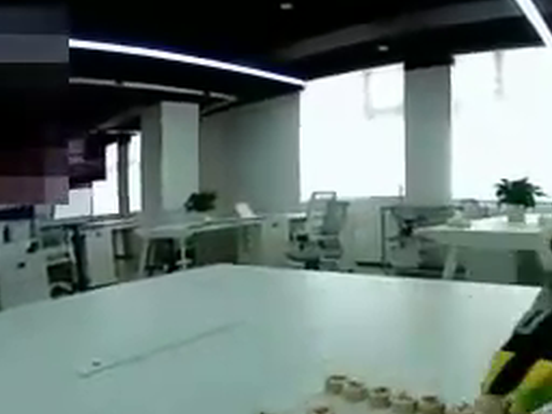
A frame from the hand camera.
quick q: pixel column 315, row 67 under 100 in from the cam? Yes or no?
No
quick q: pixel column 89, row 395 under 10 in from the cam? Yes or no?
No
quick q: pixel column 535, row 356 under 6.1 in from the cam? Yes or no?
No
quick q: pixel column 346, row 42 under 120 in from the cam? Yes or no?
No
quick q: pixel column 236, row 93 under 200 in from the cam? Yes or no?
No
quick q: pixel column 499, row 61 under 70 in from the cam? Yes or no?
No
